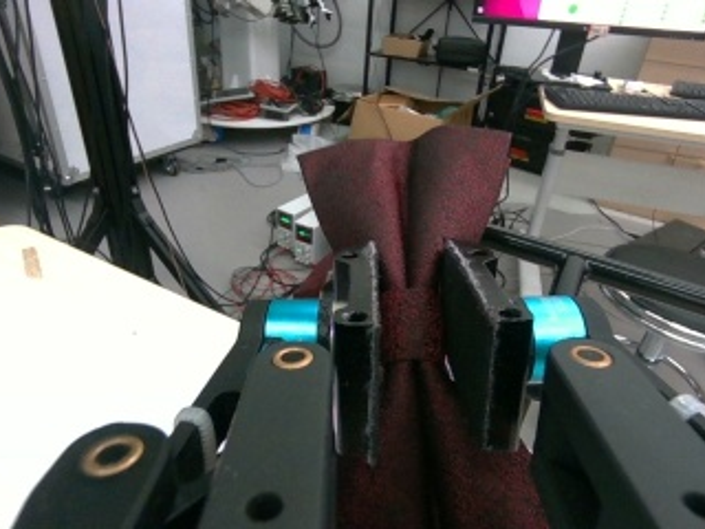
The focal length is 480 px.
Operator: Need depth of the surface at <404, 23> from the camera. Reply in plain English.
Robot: Roughly 2.96 meters.
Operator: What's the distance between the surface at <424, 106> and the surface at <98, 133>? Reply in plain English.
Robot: Just about 1.84 meters.
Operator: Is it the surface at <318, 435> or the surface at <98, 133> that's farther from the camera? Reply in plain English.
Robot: I'd go with the surface at <98, 133>.
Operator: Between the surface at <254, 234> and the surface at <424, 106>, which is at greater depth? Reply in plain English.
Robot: The surface at <424, 106> is further.
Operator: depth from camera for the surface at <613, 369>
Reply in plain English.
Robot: The depth is 0.06 meters.
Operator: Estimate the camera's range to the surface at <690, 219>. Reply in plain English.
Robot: 2.06 meters, roughly.
